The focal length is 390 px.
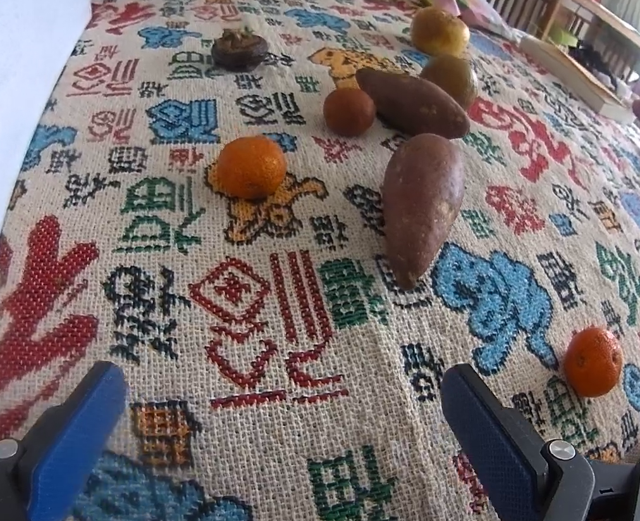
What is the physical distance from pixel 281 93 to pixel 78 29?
0.218m

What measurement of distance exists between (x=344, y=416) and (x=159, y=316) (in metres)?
0.078

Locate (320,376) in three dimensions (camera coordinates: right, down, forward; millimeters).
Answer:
(1, 42, 139)

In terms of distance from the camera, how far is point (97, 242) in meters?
0.151

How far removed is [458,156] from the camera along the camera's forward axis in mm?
185

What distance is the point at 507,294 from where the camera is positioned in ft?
0.602

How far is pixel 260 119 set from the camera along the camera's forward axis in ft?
0.753

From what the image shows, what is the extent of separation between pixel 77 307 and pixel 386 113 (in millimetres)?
216

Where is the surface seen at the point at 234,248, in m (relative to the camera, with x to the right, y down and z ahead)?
(-0.037, -0.005, 0.166)

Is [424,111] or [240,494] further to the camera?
[424,111]

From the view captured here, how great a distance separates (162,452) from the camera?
10.9 centimetres

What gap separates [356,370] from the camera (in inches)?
5.58

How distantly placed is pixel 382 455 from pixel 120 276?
122mm

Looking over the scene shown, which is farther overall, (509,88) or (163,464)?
(509,88)

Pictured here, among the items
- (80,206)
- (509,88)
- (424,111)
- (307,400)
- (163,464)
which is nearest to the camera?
(163,464)

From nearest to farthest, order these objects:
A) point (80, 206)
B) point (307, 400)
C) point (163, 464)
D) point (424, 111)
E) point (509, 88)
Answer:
1. point (163, 464)
2. point (307, 400)
3. point (80, 206)
4. point (424, 111)
5. point (509, 88)

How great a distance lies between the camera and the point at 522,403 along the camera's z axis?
14.6 cm

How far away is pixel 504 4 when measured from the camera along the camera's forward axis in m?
1.758

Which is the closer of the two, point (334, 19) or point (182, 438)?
point (182, 438)

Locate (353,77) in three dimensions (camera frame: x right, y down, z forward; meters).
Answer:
(0.030, -0.145, 0.288)

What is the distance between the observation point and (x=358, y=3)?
46.9cm

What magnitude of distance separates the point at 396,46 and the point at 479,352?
34.3 centimetres

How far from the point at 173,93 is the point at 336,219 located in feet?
0.483
